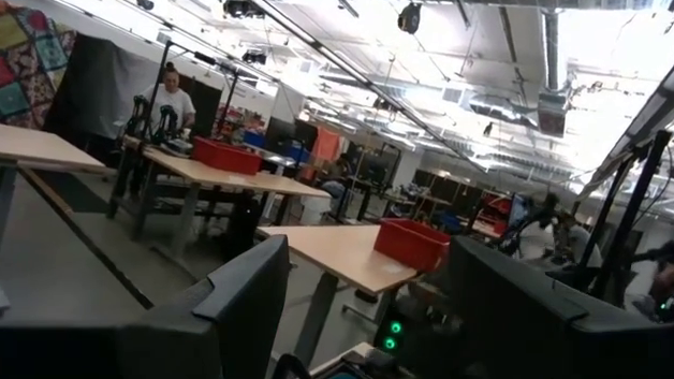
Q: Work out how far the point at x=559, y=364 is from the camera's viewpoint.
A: 6 centimeters.
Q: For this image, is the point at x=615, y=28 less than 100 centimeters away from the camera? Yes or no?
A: no
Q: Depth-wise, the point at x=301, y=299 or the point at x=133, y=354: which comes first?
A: It's the point at x=133, y=354.
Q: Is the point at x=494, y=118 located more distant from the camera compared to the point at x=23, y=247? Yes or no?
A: yes
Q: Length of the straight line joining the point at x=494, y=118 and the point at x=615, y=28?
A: It's about 230 centimeters.
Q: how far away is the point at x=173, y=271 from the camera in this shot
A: Approximately 285 centimeters.
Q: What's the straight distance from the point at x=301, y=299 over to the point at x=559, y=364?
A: I'd say 327 centimeters.
